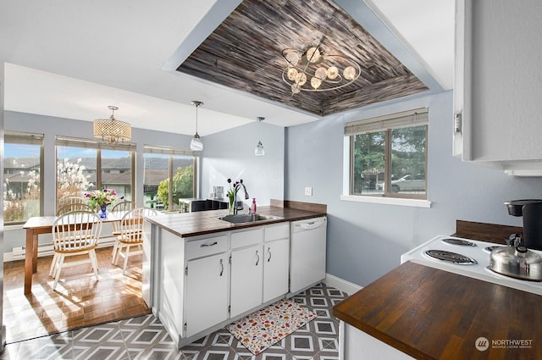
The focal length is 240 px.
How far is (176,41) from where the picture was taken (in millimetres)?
1364

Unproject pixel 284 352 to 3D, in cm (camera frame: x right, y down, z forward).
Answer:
(11, 132, 180)

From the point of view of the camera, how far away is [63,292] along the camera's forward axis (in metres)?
2.66

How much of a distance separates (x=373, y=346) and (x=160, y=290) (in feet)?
6.50

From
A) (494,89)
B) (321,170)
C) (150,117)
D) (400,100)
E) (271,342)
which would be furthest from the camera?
(150,117)

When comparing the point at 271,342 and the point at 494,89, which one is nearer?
the point at 494,89

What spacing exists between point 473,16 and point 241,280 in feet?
7.19

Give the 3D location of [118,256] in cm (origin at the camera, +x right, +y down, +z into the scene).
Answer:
(-233, 116, 361)

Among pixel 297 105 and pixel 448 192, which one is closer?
pixel 448 192

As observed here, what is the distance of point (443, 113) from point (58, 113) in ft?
17.3

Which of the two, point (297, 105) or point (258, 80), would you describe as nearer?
point (258, 80)

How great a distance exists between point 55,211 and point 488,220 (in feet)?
19.1

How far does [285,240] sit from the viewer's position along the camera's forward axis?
2.51 metres

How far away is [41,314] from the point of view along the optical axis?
2.23 metres

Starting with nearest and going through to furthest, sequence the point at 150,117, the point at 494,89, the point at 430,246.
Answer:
the point at 494,89 → the point at 430,246 → the point at 150,117

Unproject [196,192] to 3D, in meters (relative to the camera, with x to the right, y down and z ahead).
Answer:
(-1.83, 0.31, 5.85)

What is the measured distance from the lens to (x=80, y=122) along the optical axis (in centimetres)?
424

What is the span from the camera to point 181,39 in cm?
135

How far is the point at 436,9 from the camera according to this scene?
3.58 ft

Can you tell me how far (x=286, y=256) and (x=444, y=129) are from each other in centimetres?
189

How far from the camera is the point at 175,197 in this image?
5562 mm

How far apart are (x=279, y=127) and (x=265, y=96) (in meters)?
1.27

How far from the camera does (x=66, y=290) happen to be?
2.71 m
